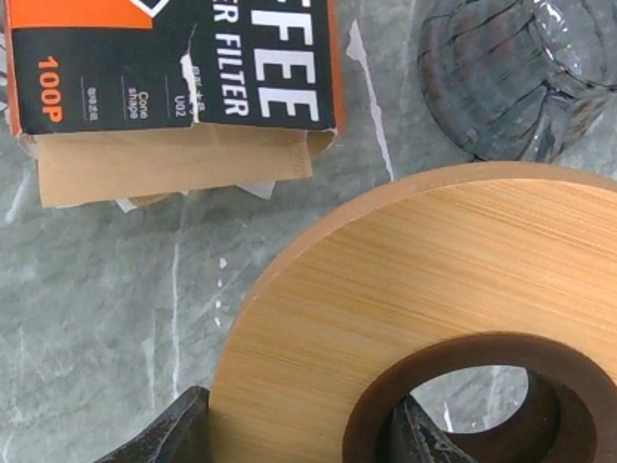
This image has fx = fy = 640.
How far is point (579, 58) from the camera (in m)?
0.300
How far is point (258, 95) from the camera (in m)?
0.273
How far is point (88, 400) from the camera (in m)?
0.312
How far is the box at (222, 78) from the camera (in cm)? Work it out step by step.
True size ~ 13.6 cm
Edges: (11, 88), (338, 73)
Apparent size = sqrt((338 - 11)**2 + (88 - 73)**2) = 327 px
Depth = focal length * true size / apparent size = 640 * 13.6 / 327 = 26.6 cm
